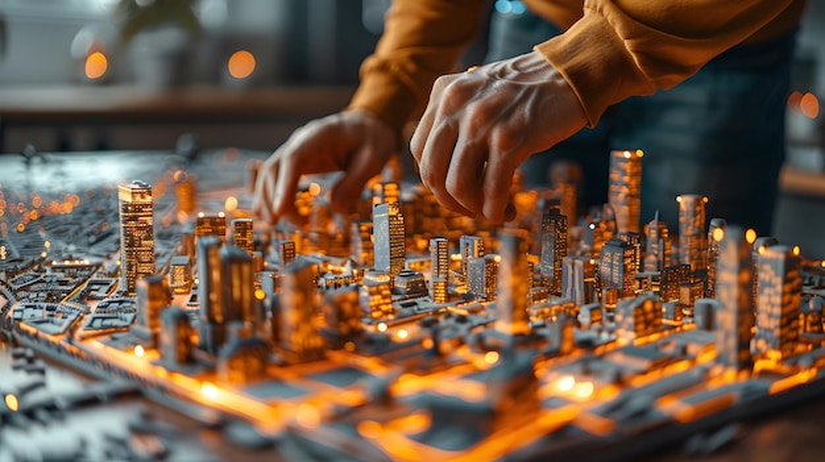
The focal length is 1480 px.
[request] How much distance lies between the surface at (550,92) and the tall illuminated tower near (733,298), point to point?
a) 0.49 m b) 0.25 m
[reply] b
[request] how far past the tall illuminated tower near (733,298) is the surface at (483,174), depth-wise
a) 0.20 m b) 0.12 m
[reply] a
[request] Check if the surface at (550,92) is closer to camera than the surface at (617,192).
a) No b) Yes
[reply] b
